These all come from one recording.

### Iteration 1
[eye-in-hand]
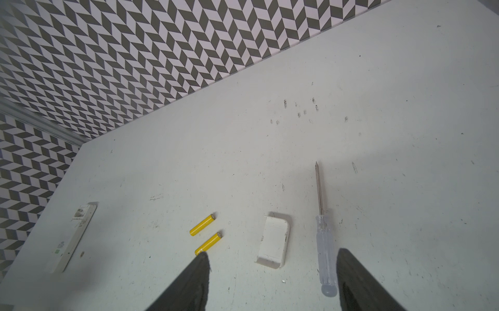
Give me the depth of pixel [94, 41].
406 mm
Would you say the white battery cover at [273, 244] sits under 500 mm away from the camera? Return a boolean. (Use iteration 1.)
True

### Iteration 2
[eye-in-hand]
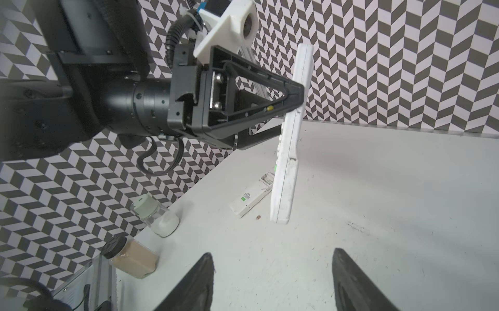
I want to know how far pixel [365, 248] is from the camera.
272 mm
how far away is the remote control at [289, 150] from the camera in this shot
152 mm
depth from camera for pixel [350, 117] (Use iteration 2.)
524 mm
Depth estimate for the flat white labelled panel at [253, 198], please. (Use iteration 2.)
427 mm

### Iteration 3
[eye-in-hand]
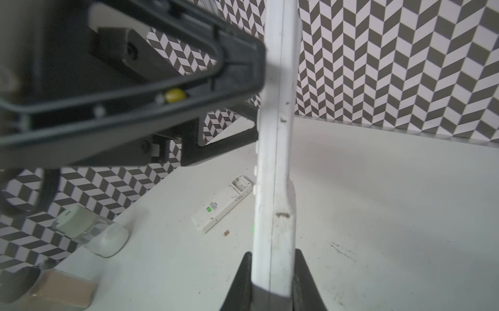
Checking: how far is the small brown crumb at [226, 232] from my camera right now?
328 mm
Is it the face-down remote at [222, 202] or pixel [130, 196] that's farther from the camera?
Pixel [130, 196]
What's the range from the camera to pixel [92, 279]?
343 mm
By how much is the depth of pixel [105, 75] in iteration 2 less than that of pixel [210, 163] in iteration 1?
169 mm

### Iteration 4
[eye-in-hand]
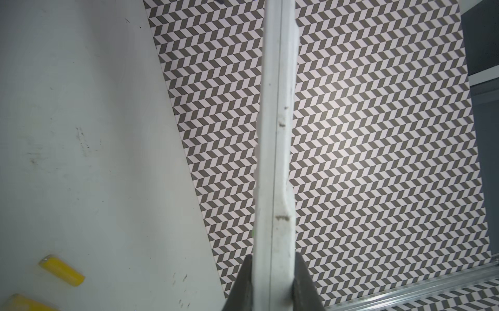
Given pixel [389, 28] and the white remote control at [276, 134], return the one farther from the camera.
Pixel [389, 28]
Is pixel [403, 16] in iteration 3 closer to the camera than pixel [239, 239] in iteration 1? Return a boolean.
False
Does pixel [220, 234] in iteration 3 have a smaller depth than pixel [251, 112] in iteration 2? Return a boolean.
False
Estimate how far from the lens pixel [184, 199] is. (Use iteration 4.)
461 mm
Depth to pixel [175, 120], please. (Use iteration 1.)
459 mm
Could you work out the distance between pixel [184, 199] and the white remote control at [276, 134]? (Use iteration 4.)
462 mm
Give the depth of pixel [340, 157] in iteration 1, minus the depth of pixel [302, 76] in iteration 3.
-234 mm
